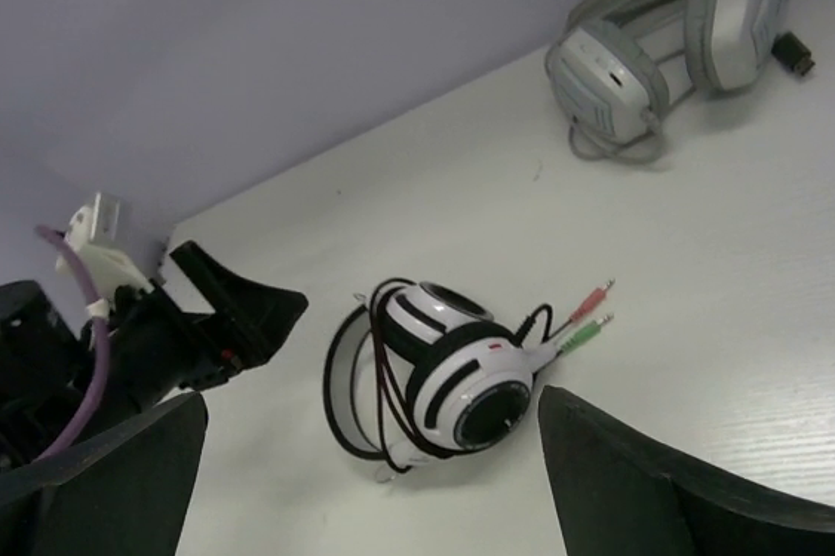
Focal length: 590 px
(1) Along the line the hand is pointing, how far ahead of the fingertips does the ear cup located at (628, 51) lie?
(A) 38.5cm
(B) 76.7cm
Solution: A
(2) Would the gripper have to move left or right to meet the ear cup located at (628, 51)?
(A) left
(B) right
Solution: B
